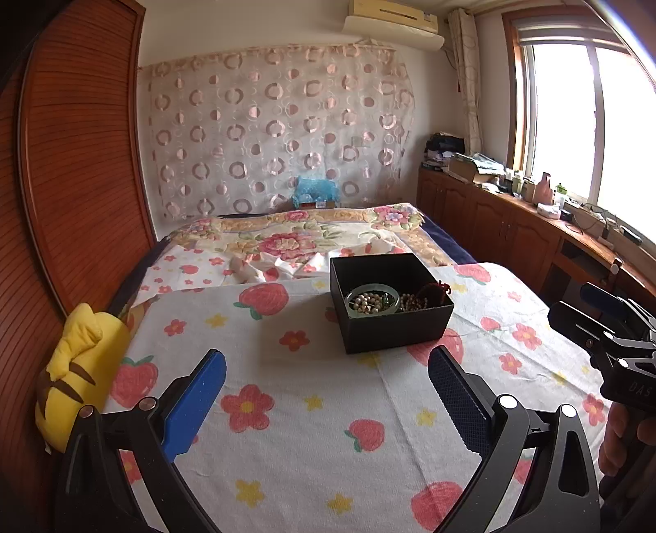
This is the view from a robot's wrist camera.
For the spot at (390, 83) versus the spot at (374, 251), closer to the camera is the spot at (374, 251).
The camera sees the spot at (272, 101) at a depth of one hundred fifty-nine centimetres.
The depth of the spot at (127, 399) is twenty centimetres.
